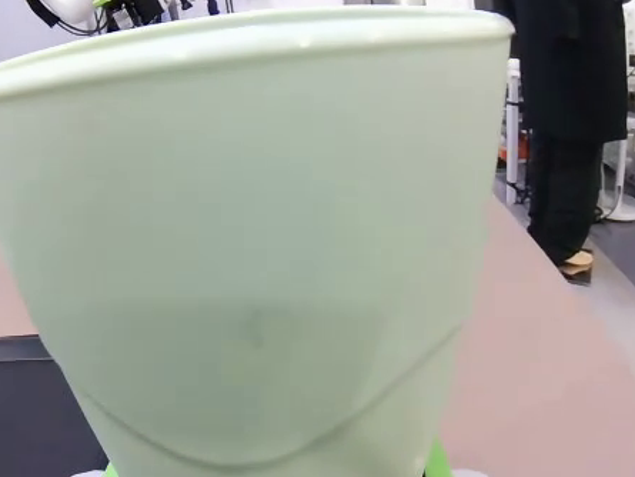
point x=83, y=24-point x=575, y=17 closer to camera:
point x=83, y=24
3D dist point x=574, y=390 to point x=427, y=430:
210 millimetres
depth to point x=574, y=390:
252 millimetres
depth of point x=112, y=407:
70 millimetres
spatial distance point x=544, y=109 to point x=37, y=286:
2007 millimetres
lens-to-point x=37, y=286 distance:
61 millimetres
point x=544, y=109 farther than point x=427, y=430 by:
1700 millimetres
